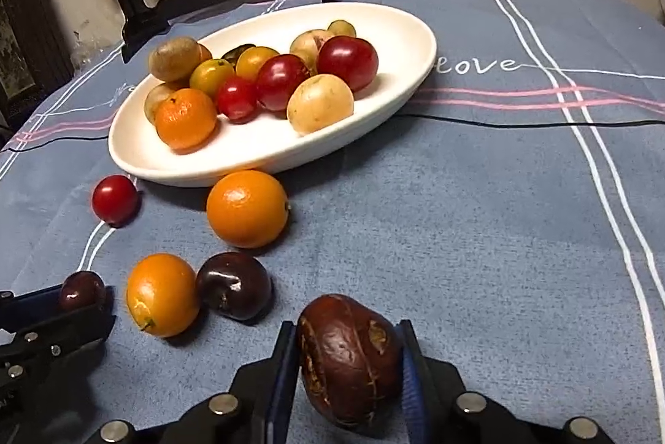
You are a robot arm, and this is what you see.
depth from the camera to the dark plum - 14.3 centimeters
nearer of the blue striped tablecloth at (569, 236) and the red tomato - the blue striped tablecloth
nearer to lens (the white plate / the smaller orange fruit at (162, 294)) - the smaller orange fruit
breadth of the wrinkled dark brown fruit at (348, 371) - 2.8 centimeters
